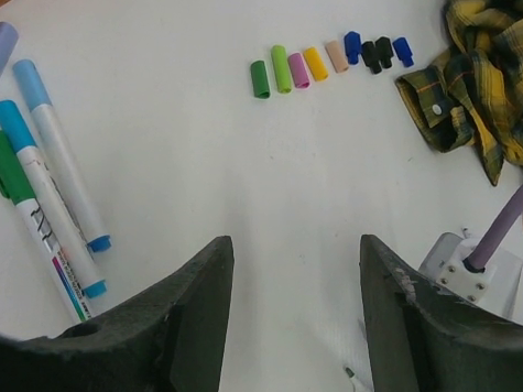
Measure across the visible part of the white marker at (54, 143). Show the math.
True size ≈ 12.1 cm
Endpoints: (19, 62), (100, 250)
Apparent size = √((100 − 19)² + (250 − 62)²) = 205 px
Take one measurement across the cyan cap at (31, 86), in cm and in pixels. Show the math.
True size ≈ 2.8 cm
Endpoints: (21, 61), (39, 104)
Apparent size = √((39 − 21)² + (104 − 61)²) = 47 px
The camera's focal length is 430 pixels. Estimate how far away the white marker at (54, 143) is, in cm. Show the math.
Distance from the camera = focal length × true size ÷ apparent size = 430 × 12.1 ÷ 205 = 25.4 cm
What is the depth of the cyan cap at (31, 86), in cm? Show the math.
Distance from the camera = focal length × true size ÷ apparent size = 430 × 2.8 ÷ 47 = 25.6 cm
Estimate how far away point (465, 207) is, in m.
0.47
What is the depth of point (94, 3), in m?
0.30
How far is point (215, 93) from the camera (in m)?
0.33
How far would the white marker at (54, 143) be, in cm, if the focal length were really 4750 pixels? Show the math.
Distance from the camera = focal length × true size ÷ apparent size = 4750 × 12.1 ÷ 205 = 280.4 cm
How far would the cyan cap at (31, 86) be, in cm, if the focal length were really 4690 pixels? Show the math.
Distance from the camera = focal length × true size ÷ apparent size = 4690 × 2.8 ÷ 47 = 279.4 cm
